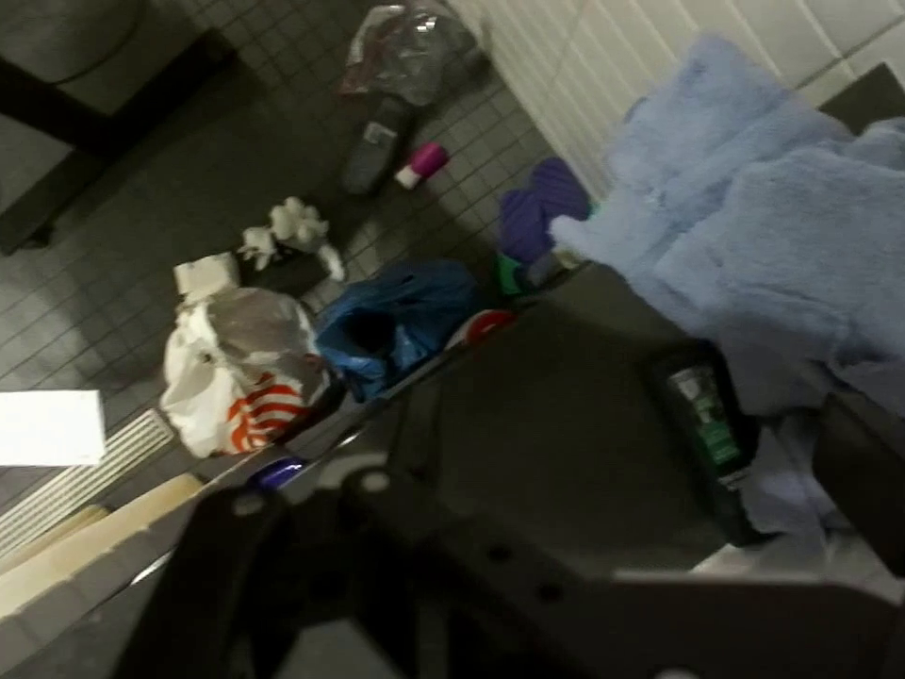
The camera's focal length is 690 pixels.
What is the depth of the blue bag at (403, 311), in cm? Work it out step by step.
Actual size: about 29.9 cm
Edges: (330, 363), (465, 269)
Size in pixels = sqrt((465 - 330)^2 + (363 - 269)^2) = 165 px
Depth = focal length * actual size / size in pixels = 690 * 29.9 / 165 = 125.0 cm
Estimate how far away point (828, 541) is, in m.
0.43
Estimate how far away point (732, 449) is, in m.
0.44
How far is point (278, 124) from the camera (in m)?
1.39
